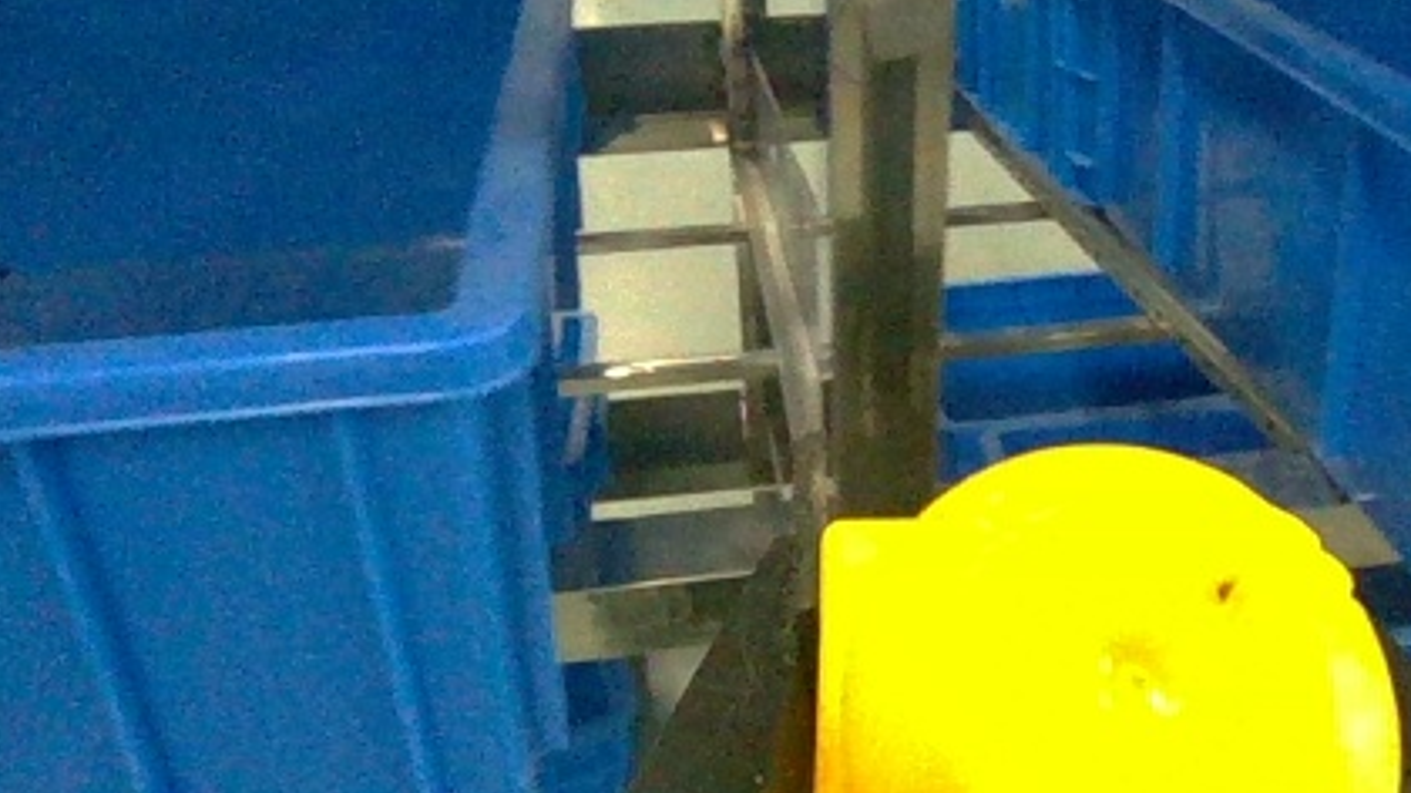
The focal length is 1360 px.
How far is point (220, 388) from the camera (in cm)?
28.6
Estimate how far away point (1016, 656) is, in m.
0.067
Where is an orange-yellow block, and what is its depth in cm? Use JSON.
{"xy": [1117, 744], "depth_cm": 6.4}
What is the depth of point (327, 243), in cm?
74.8
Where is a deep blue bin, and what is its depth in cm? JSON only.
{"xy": [173, 428], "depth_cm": 29.2}
